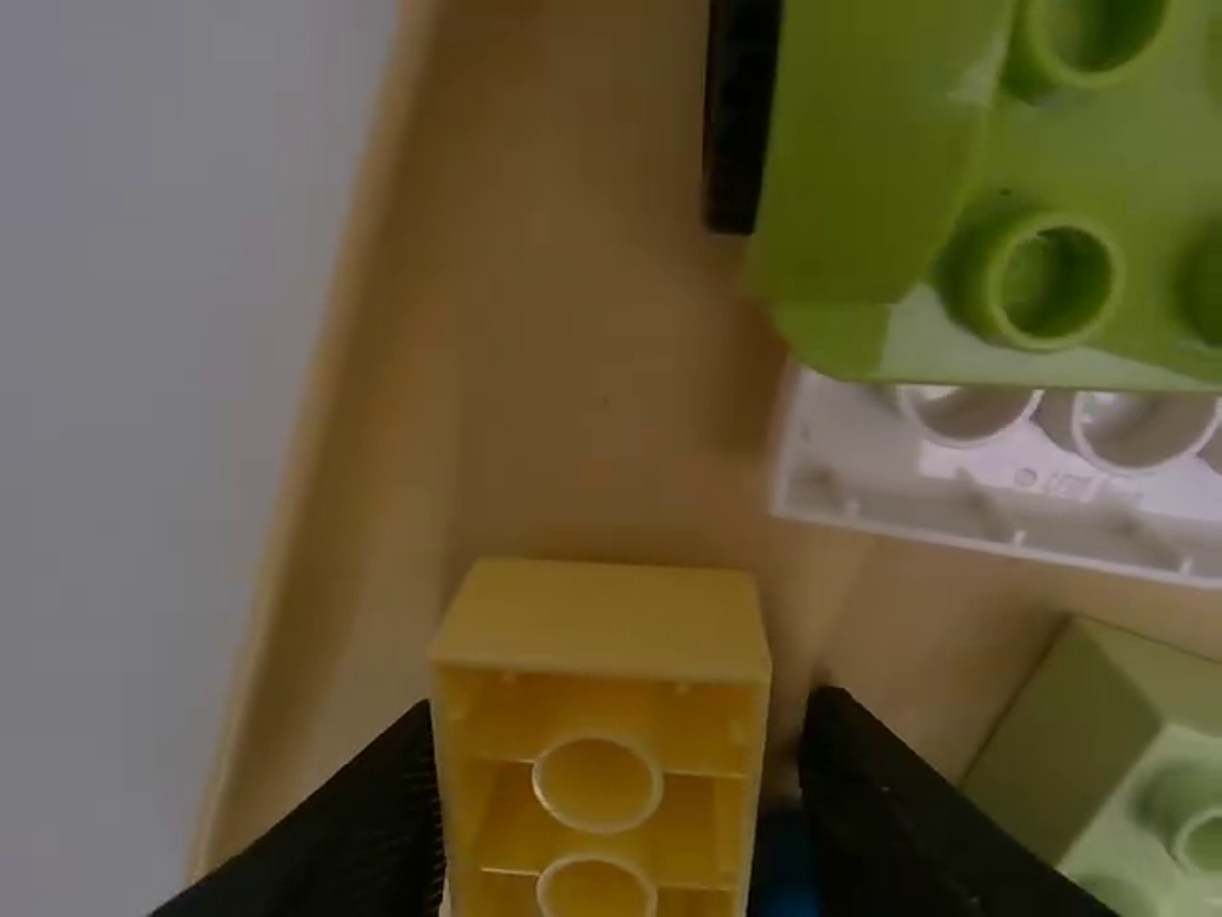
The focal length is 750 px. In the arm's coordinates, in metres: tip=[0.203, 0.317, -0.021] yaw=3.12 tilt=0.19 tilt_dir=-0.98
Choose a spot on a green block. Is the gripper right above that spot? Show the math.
Green block: at (919, 170)
Going straight down, the gripper lands at: (631, 736)
Offset right in the image ≈ 0.023 m
Offset up in the image ≈ 0.066 m
Image right, in the arm's axes = (cos(yaw), sin(yaw)) = (cos(3.12), sin(3.12)) = (-1.000, 0.022)
Image up, in the arm's axes = (-sin(yaw), cos(yaw)) = (-0.022, -1.000)
Move = offset right × image right + offset up × image up = 0.023 × (-1.000, 0.022) + 0.066 × (-0.022, -1.000) = (-0.024, -0.065) m
Target = tip + move = (0.203, 0.317) + (-0.024, -0.065) = (0.179, 0.252) m
Distance to move = √((-0.024)² + (-0.065)²) = 0.069 m
Lined up (within 0.02 m)? 0.069 ≥ 0.02, so no
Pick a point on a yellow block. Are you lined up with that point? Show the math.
Yellow block: at (596, 717)
Going straight down, the gripper lands at: (631, 736)
Offset right in the image ≈ -0.002 m
Offset up in the image ≈ 0.015 m
Image right, in the arm's axes = (cos(yaw), sin(yaw)) = (cos(3.12), sin(3.12)) = (-1.000, 0.022)
Image up, in the arm's axes = (-sin(yaw), cos(yaw)) = (-0.022, -1.000)
Move = offset right × image right + offset up × image up = -0.002 × (-1.000, 0.022) + 0.015 × (-0.022, -1.000) = (0.002, -0.015) m
Target = tip + move = (0.203, 0.317) + (0.002, -0.015) = (0.205, 0.302) m
Distance to move = √(0.002² + (-0.015)²) = 0.015 m
Lined up (within 0.02 m)? 0.015 < 0.02, so yes
